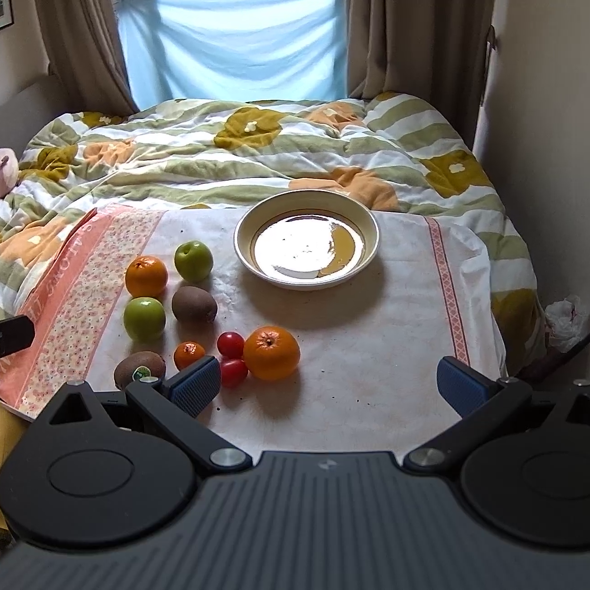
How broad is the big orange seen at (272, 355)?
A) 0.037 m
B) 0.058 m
B
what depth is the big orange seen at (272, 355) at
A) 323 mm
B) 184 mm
A
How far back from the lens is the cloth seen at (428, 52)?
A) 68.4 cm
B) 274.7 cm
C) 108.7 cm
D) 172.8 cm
C
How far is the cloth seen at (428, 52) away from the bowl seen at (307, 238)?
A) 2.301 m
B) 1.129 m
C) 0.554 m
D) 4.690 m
B
